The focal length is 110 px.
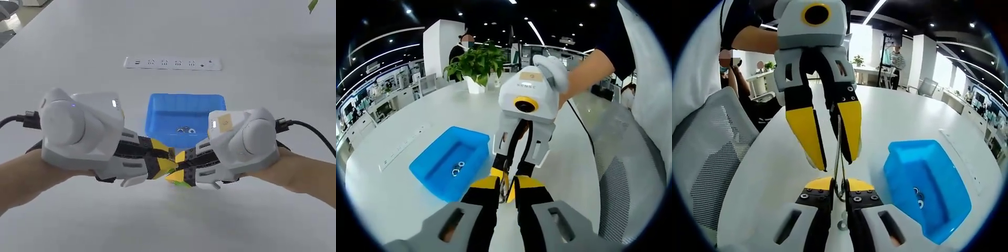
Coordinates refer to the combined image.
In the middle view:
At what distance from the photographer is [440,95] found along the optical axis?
74.7cm

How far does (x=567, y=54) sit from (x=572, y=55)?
304 mm

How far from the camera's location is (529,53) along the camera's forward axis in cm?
501.0

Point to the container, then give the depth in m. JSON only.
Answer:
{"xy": [436, 168], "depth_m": 0.214}

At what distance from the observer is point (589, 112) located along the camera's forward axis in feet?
7.681

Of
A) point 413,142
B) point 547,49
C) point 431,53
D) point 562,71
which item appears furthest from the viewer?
point 547,49

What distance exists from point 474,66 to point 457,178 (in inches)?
22.57

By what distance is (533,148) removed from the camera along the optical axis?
0.145m

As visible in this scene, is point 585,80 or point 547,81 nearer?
point 547,81

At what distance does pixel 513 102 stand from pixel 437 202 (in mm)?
227

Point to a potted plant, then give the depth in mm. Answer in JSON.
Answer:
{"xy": [476, 65], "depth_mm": 530}

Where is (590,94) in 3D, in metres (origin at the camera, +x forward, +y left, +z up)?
(3.839, -3.849, 1.484)

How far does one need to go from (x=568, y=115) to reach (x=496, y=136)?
1.303 ft

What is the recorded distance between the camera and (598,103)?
9.712 ft

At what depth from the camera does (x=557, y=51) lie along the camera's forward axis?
14.479 feet

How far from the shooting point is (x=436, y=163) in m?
0.223

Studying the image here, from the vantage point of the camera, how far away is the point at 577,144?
0.282 meters

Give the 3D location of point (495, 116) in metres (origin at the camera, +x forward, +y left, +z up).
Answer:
(0.427, 0.042, 0.040)

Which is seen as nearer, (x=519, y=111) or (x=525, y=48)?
(x=519, y=111)
